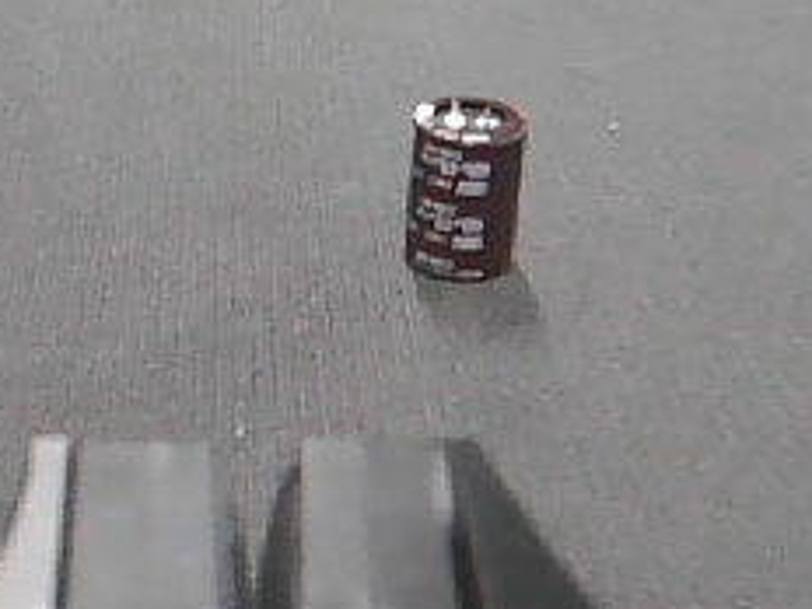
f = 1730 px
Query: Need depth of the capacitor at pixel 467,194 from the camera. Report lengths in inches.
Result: Depth: 17.7 inches.
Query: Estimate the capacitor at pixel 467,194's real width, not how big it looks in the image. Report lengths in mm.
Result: Probably around 29 millimetres.
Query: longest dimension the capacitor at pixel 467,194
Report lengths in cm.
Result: Best guess, 4.8 centimetres.
